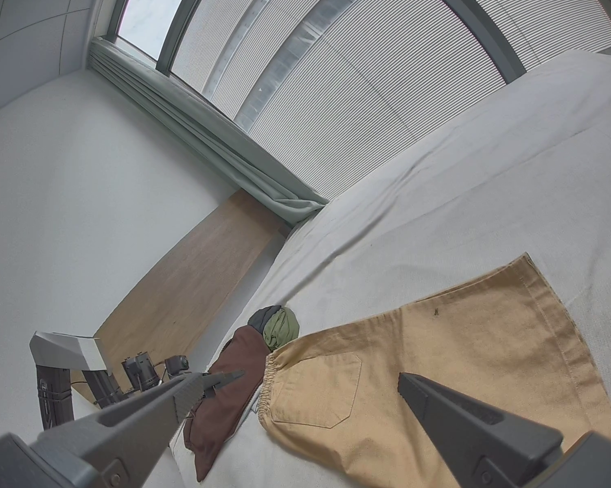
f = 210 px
<question>what is distance of the point at column 308, row 361 to the camera
(Unit: cm) Return JSON.</question>
<answer>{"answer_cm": 34.2}</answer>
<question>what is distance of the point at column 446, row 139 to the camera
(Unit: cm) Return JSON.</question>
<answer>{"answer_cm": 65.0}</answer>
<question>what is distance of the point at column 163, row 234 to the camera
(Unit: cm) Return JSON.</question>
<answer>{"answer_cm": 99.6}</answer>
